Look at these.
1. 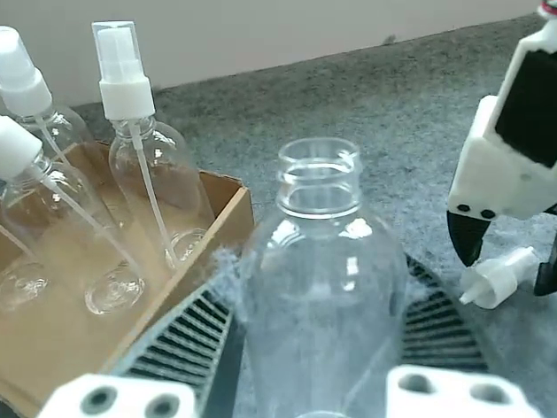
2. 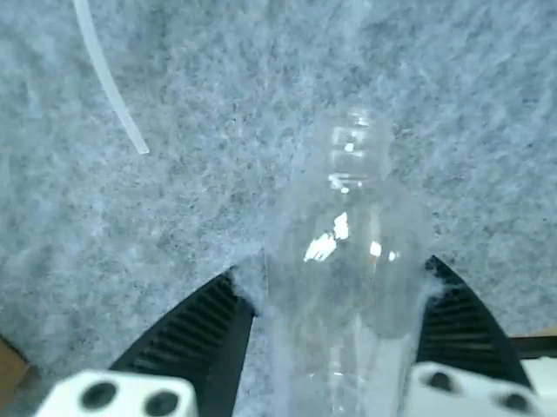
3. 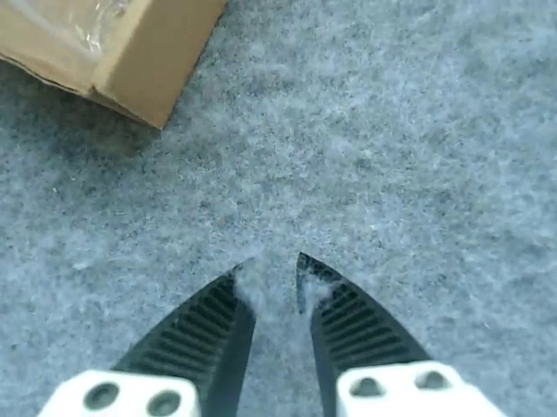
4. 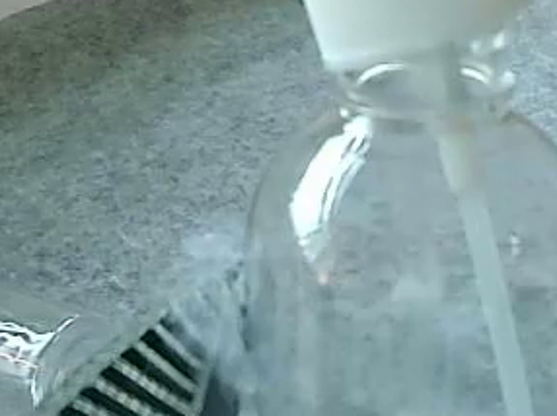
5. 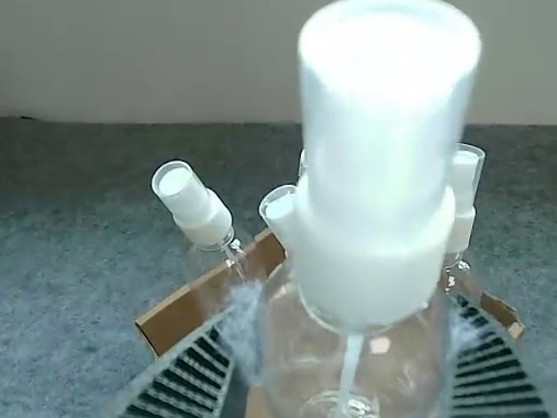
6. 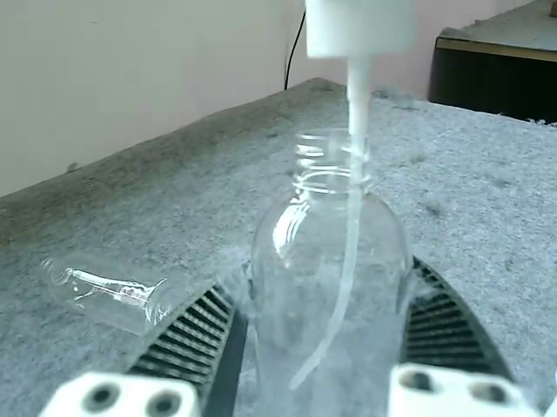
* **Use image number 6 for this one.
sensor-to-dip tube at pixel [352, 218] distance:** 116 millimeters.
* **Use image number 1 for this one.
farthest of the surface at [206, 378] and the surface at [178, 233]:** The surface at [178, 233].
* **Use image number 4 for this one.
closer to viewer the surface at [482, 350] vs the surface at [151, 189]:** The surface at [482, 350].
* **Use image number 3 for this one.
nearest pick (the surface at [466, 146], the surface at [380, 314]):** The surface at [380, 314].
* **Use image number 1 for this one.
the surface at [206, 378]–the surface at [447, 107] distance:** 331 millimeters.
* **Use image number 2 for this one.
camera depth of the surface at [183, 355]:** 89 millimeters.
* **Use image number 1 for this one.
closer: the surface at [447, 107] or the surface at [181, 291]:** The surface at [181, 291].
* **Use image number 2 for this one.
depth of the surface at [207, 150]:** 116 millimeters.
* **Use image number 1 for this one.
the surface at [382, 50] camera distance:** 425 millimeters.
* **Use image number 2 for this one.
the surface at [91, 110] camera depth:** 110 millimeters.
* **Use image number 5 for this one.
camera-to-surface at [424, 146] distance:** 62 millimeters.
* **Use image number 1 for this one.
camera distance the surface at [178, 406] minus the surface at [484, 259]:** -163 millimeters.
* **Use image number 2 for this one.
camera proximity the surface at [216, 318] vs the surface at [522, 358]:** The surface at [216, 318].
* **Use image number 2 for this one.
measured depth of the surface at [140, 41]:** 103 millimeters.
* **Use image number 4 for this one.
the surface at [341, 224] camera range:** 96 millimeters.
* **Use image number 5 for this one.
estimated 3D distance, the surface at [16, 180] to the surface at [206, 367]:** 446 millimeters.
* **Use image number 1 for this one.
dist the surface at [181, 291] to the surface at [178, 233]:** 46 millimeters.
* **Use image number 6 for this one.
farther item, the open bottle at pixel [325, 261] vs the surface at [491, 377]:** The open bottle at pixel [325, 261].
